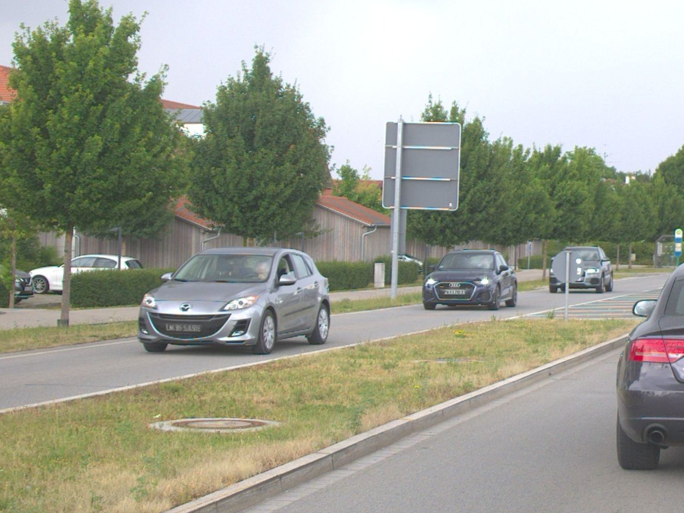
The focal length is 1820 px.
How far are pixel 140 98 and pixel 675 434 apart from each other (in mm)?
26760

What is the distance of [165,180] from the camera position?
37.0 metres

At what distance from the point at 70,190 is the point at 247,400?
2165 centimetres

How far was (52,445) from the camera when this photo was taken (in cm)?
1281

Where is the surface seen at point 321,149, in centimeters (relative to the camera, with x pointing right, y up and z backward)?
(-54, 282, -4855)

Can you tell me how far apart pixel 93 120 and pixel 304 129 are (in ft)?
42.0

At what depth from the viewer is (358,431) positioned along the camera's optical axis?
42.4 feet

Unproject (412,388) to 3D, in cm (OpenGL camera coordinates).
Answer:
(68, -127, -1751)

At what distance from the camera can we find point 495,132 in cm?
7157

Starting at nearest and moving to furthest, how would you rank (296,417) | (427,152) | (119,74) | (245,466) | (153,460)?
(245,466)
(153,460)
(296,417)
(119,74)
(427,152)

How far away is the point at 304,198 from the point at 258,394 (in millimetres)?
32364

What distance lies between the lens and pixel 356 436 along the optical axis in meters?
12.9

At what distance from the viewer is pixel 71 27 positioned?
3779cm

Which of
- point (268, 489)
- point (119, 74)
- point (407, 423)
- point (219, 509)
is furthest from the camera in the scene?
point (119, 74)

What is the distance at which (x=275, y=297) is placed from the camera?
81.3 feet

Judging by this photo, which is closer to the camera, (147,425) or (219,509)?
(219,509)

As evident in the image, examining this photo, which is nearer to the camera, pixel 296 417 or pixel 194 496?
pixel 194 496

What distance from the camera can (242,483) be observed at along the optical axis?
1065 centimetres

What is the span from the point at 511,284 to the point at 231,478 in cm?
3258

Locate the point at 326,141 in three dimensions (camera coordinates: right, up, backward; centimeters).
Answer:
(-42, 306, -4880)

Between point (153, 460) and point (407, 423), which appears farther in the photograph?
point (407, 423)

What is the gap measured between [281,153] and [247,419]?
1314 inches

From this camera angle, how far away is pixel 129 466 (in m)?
11.5
